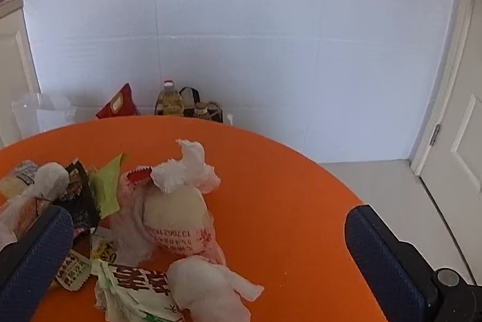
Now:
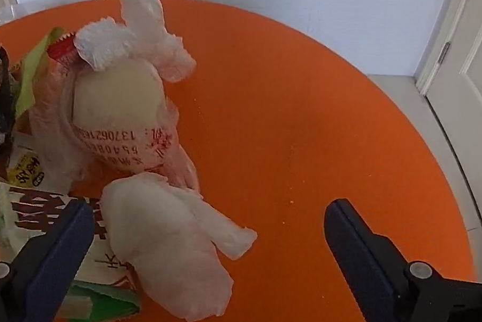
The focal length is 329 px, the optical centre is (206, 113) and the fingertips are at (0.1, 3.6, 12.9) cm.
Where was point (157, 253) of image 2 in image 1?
[204, 300]
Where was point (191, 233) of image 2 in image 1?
[224, 288]
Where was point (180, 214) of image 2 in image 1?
[218, 278]
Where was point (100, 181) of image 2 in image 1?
[160, 259]
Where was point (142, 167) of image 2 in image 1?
[192, 252]
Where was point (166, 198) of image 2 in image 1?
[209, 269]
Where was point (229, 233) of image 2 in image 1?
[247, 287]
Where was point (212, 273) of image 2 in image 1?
[238, 310]
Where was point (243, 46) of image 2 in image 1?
[253, 165]
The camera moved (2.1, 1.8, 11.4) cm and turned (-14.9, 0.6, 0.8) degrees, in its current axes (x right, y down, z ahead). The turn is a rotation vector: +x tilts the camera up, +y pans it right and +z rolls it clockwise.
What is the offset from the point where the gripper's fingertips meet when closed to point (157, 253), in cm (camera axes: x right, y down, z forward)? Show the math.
Same point in image 1: (204, 300)
Lens distortion: too large to triangulate
Depth ≈ 13.3 cm
Right of the camera ≈ -2.1 cm
Down from the camera ≈ 6.1 cm
Offset = (right, down, depth) − fingertips = (-2.1, 6.1, 13.3) − (0.1, 3.6, 12.9) = (-2.2, 2.5, 0.4) cm
Between the fingers? no
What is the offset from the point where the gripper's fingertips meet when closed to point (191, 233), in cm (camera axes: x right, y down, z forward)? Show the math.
Same point in image 1: (224, 288)
Lens distortion: too large to triangulate
Depth ≈ 13.6 cm
Right of the camera ≈ -0.6 cm
Down from the camera ≈ 5.2 cm
Offset = (right, down, depth) − fingertips = (-0.6, 5.2, 13.6) − (0.1, 3.6, 12.9) = (-0.7, 1.6, 0.7) cm
Between the fingers? maybe
